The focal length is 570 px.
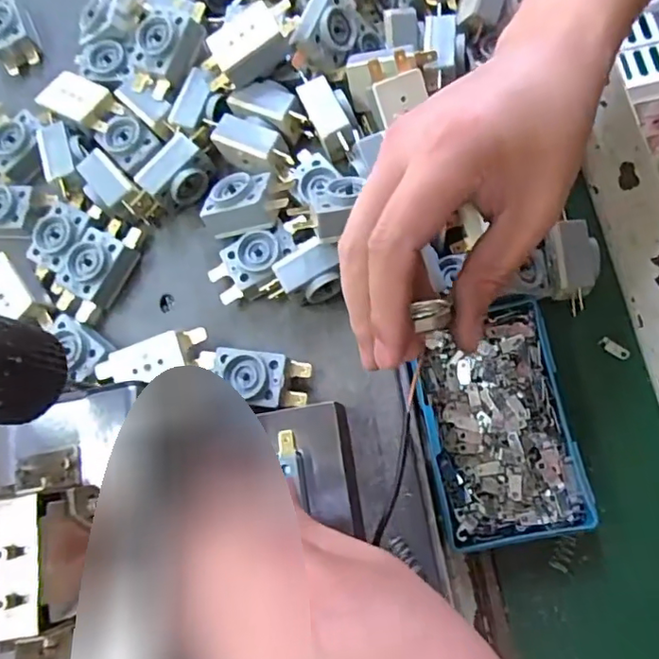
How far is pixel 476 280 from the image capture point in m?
0.212

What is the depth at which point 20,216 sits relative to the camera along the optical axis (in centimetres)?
33.6

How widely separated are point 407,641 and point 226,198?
22.3 centimetres

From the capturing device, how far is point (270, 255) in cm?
29.5

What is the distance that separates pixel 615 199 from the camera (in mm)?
315

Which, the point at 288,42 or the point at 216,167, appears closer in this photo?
the point at 288,42

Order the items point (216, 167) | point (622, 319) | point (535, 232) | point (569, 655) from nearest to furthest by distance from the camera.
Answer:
point (535, 232) < point (569, 655) < point (622, 319) < point (216, 167)

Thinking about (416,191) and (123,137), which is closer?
(416,191)

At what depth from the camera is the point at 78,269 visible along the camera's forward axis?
0.318 metres

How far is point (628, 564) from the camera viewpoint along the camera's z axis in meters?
0.278

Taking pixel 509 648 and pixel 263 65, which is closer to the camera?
pixel 509 648

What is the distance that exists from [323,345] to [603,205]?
18.0 centimetres

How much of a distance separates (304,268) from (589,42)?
0.513ft

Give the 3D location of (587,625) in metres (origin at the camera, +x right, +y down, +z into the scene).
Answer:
(0.126, 0.144, 0.276)

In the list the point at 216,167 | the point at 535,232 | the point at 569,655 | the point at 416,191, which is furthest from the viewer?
the point at 216,167

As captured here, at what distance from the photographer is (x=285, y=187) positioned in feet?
0.991

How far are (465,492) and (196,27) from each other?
292 millimetres

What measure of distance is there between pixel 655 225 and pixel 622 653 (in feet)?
0.723

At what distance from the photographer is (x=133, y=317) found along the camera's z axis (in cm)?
33.1

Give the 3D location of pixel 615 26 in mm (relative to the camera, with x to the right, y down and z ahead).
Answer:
(114, -120, 215)

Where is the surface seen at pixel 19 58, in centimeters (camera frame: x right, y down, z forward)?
(-20.1, -17.7, 37.4)

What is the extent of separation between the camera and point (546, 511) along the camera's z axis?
0.275 metres

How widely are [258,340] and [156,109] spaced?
145 mm
